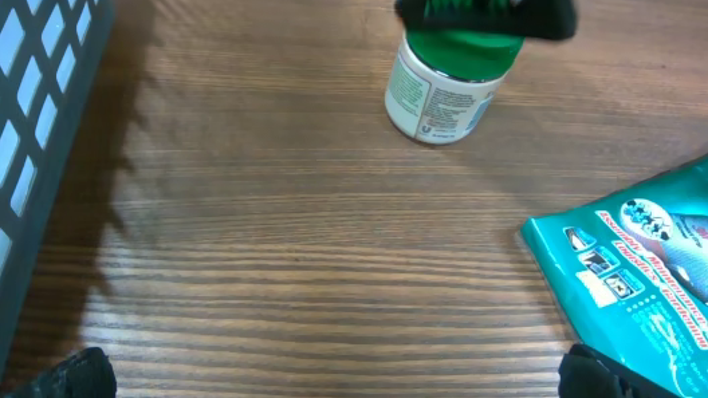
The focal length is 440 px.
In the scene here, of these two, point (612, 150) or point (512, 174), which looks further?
point (612, 150)

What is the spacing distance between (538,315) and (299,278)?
13.5cm

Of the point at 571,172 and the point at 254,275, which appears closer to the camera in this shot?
the point at 254,275

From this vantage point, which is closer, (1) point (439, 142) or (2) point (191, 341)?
(2) point (191, 341)

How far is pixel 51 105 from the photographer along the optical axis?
0.209 metres

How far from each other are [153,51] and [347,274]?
0.694 feet

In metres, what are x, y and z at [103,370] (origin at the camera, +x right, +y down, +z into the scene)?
(-0.052, 0.036, 0.087)

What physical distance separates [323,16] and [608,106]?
9.34 inches

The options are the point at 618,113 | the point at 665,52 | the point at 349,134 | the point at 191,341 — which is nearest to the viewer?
the point at 191,341

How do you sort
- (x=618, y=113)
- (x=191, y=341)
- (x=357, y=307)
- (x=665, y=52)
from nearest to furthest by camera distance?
(x=191, y=341) < (x=357, y=307) < (x=618, y=113) < (x=665, y=52)

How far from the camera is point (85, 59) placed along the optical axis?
0.254 m

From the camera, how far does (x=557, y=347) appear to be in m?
0.236

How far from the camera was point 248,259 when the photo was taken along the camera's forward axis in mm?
234

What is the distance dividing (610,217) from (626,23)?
0.249 meters

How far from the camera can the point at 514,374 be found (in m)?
0.224

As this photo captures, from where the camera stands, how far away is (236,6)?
346 millimetres

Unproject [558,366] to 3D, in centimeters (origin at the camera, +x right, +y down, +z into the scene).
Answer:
(10.9, 8.9, 23.0)

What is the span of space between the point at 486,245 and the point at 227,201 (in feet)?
0.512

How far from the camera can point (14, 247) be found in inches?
7.20

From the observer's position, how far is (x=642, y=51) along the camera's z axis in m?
0.400

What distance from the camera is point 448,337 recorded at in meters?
0.229

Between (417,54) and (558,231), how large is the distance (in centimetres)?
13.3

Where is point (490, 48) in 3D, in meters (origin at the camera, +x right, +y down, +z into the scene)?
(0.071, -0.079, 0.234)
